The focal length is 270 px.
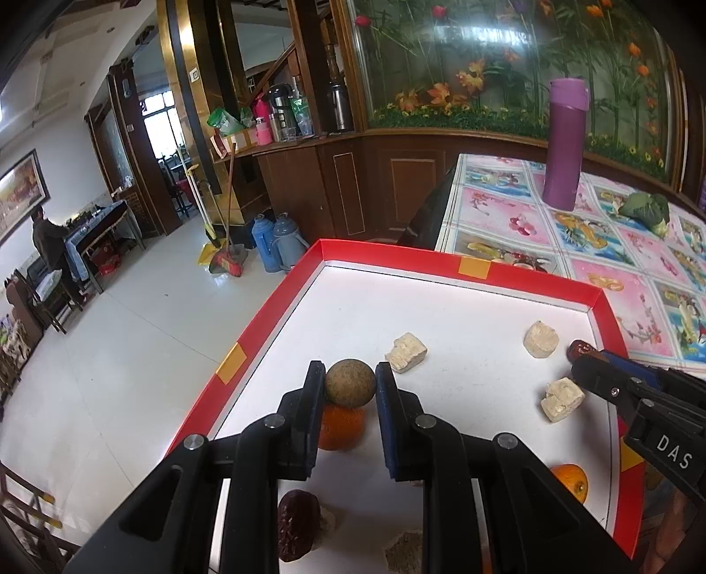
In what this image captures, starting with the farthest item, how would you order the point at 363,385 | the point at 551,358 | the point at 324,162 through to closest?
the point at 324,162
the point at 551,358
the point at 363,385

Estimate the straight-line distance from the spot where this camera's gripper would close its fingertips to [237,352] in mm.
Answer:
75

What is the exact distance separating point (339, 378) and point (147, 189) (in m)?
3.627

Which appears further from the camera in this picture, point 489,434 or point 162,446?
point 162,446

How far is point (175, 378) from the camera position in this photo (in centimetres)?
116.2

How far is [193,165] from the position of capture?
5.453 ft

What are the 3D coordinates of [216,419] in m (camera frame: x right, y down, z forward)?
(-0.081, 0.073, 0.139)

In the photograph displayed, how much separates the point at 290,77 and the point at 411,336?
74.01 inches

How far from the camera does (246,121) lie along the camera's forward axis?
1.430 metres

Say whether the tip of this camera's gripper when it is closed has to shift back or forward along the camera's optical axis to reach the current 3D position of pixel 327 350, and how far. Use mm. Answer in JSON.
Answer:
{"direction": "forward", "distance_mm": 50}

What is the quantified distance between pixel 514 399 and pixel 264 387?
0.518ft

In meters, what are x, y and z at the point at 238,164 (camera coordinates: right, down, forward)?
(-0.772, -0.927, 1.595)

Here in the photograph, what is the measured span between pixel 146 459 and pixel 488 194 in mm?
1523

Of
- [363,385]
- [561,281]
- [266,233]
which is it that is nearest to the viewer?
[363,385]

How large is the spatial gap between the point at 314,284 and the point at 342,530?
187 mm

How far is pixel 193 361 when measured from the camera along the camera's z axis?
1235 millimetres

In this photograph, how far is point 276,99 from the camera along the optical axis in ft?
4.232

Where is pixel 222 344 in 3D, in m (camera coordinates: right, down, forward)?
(-0.670, 0.236, 1.301)

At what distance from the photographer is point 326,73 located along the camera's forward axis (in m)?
1.123

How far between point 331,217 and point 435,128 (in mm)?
736

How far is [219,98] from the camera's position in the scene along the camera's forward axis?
1.325 m

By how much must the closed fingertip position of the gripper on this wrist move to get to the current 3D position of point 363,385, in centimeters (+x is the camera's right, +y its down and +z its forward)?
(0.6, 0.1, -2.1)

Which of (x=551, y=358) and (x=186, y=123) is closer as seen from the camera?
(x=551, y=358)

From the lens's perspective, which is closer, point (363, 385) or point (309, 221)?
point (363, 385)

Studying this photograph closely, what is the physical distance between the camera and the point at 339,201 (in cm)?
142.2

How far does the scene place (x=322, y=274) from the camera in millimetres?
242

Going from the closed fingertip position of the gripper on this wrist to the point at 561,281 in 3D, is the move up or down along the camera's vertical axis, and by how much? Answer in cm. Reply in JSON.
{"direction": "up", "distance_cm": 4.9}
